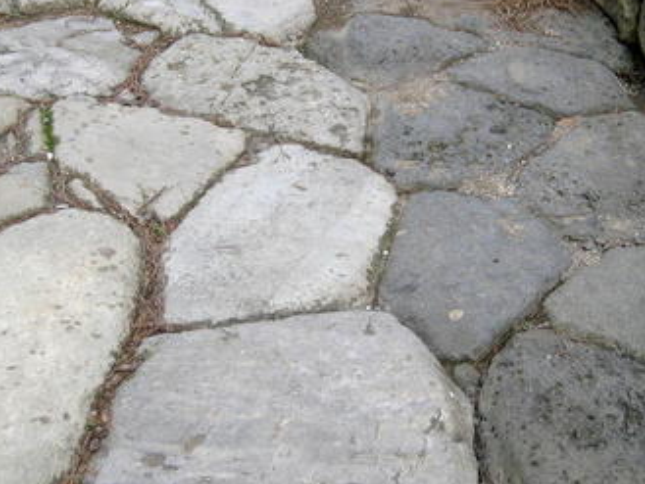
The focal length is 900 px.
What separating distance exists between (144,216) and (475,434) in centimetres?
90

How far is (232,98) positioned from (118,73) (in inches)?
14.0

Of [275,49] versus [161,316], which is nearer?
[161,316]

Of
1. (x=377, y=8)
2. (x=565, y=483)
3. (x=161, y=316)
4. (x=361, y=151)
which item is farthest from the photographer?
(x=377, y=8)

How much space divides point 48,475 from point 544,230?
1123 mm

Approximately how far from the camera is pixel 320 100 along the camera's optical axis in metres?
2.43

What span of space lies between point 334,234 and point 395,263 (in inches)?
6.3

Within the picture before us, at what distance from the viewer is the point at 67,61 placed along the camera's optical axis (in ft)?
8.52

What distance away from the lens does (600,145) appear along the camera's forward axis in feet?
7.39

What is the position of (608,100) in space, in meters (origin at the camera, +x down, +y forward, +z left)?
(-0.39, 2.43, -0.79)

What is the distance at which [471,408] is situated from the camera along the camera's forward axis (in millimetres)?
1656

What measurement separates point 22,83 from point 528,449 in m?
1.68

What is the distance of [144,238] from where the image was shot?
2018mm

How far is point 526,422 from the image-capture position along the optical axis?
1611 millimetres

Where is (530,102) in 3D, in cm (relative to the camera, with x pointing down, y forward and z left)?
(-38, 241, -57)

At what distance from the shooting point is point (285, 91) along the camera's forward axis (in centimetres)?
247

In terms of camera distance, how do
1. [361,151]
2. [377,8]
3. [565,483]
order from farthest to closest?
[377,8], [361,151], [565,483]

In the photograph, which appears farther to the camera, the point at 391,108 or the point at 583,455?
the point at 391,108

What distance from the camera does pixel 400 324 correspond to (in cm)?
180

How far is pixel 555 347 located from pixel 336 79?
1.11 m

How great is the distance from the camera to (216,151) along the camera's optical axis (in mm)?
2254

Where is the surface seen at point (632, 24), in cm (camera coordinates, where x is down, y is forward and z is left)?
(-65, 260, -93)
